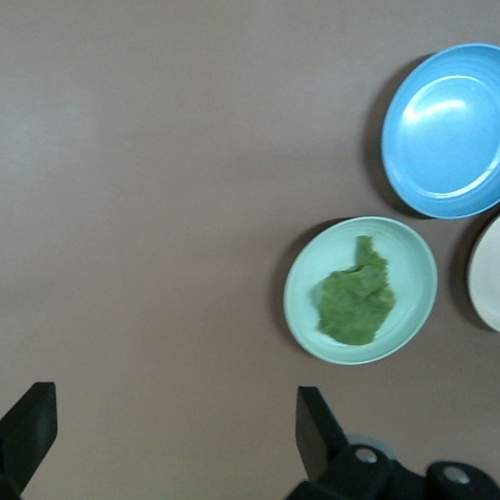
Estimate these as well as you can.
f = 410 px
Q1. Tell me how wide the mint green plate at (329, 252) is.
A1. Approximately 0.199m.

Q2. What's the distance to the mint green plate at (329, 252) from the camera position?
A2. Approximately 0.512m.

